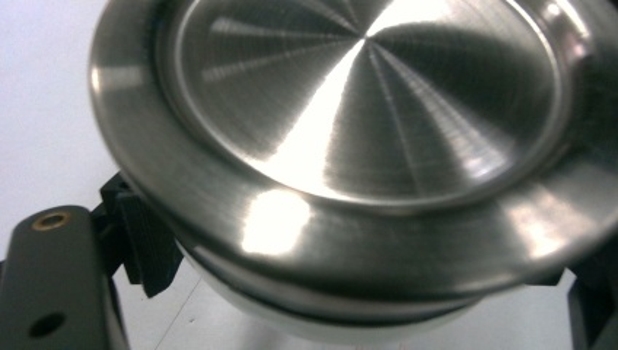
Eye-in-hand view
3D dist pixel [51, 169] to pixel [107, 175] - 35 mm.
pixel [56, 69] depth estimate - 239 mm.
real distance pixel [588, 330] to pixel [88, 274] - 99 mm.
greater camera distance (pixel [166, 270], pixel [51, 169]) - Pixel [51, 169].
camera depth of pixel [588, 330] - 62 mm.
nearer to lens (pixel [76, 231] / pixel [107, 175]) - Pixel [76, 231].
